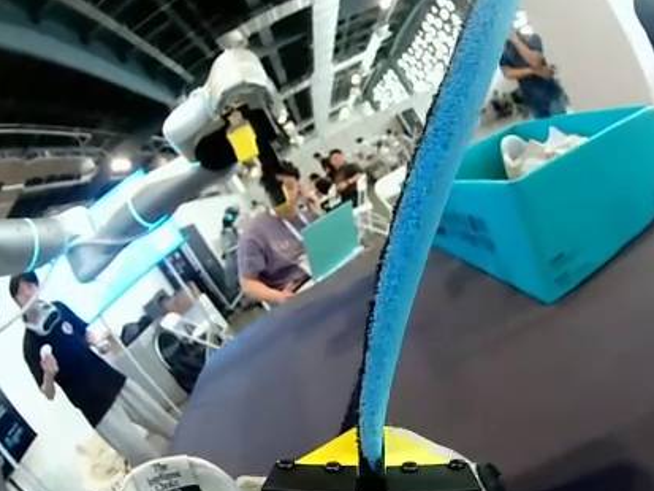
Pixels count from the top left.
Work out whether the spot at pixel (258, 117) or the spot at pixel (136, 417) is the more distant one.
I'd go with the spot at pixel (136, 417).
what is distance of the spot at pixel (273, 35) to the camera
Give it in meters.
That's 5.79 m.
What distance is the spot at pixel (490, 311) from the camera at, in meters?
Looks like 0.34 m.
